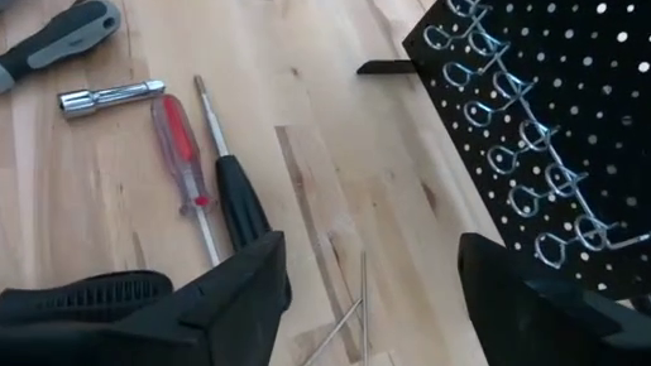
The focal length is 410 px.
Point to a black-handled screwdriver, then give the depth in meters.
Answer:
[239,200], 0.283 meters

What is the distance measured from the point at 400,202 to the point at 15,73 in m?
0.300

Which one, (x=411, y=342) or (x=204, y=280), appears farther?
(x=411, y=342)

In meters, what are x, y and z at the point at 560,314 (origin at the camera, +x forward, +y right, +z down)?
(0.065, 0.038, 0.021)

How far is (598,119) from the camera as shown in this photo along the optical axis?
284 millimetres

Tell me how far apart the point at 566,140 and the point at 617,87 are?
0.160 ft

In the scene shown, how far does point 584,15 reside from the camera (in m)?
0.283

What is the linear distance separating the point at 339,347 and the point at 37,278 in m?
0.192

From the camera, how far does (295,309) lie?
0.944 ft

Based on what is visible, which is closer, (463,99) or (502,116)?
(502,116)

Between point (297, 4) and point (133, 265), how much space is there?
30.7 cm

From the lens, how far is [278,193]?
0.322 meters

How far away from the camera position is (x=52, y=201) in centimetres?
25.4

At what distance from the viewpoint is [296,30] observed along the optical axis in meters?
0.410

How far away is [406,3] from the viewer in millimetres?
514

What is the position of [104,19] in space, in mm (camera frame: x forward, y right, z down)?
(295, -160, -118)

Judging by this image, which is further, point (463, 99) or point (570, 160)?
point (463, 99)

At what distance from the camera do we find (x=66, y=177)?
0.864 feet
